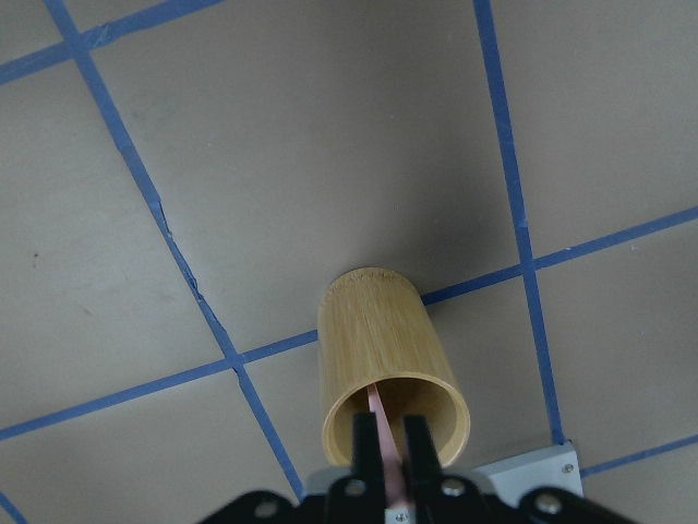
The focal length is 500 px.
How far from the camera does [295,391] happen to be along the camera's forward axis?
1.358 ft

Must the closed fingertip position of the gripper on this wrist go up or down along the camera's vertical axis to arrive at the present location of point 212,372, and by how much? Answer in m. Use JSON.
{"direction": "down", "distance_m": 0.030}

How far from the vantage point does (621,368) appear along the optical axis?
1.417ft

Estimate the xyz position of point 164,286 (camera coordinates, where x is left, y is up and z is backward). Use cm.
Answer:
(13.8, -2.0, -36.5)

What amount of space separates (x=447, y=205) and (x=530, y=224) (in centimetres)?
6.5

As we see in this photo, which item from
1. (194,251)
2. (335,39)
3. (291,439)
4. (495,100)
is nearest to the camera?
(335,39)

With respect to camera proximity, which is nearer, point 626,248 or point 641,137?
point 641,137

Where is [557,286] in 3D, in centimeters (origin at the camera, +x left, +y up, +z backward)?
(-15.8, -2.2, -39.2)

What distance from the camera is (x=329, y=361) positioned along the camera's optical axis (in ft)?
0.98

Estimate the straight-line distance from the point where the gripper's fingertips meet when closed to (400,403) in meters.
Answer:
0.17

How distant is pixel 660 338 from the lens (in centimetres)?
42.2

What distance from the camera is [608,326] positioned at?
41.2 cm

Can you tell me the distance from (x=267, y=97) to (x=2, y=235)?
8.04 inches

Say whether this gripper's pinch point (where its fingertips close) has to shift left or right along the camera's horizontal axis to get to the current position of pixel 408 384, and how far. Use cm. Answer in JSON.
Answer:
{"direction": "right", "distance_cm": 2.5}

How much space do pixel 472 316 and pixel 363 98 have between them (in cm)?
18.7

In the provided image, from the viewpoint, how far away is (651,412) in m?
0.46

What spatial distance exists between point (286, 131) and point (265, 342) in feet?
0.54

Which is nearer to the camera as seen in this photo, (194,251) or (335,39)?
(335,39)

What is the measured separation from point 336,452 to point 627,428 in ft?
1.06

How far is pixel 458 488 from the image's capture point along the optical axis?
11.1 cm

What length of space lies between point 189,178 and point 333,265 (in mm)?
116

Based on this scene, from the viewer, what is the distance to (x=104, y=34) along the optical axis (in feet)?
0.97

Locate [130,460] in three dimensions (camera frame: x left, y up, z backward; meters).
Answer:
(0.193, -0.172, -0.431)

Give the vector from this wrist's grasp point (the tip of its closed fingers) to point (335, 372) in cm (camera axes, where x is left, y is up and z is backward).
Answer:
(2.2, -0.3, -12.2)

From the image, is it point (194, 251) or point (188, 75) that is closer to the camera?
point (188, 75)

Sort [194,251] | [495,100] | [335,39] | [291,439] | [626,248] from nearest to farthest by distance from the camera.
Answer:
[335,39] → [495,100] → [194,251] → [626,248] → [291,439]

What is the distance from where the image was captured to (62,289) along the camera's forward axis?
36.0 centimetres
